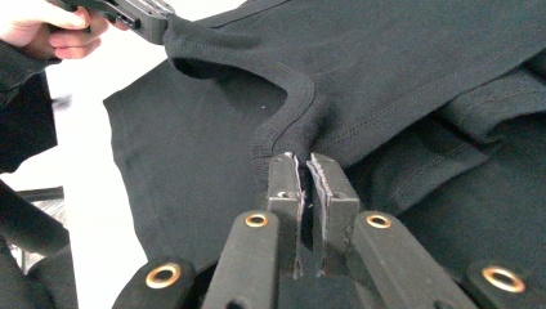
Estimate the distance that separates the spot at (188, 228) and the spot at (164, 28). Give it in centimetres. Approximately 15 cm.
Taking depth into account, what's the distance between the spot at (84, 99) and the collar hem at pixel (303, 97)? Give it in centimetres. About 29 cm, straight-line.
How far off is the collar hem at pixel (303, 97) from whoever took this picture? Give it in centimetres. Somewhere near 17 cm.
Guess how far the spot at (84, 99) is from the lens. Give it in centimetres. About 33 cm from the camera.
What's the camera's distance to the spot at (164, 28)? Give it in centimetres. 21 cm from the camera.
I want to know how far the spot at (85, 147) is from the camera. Give it in centimetres. Around 28 cm.
closer one? the spot at (56, 56) / the spot at (237, 49) The spot at (237, 49) is closer.
What is the distance between the camera and the spot at (365, 147)? Give it in centimetres. That's 15 cm.
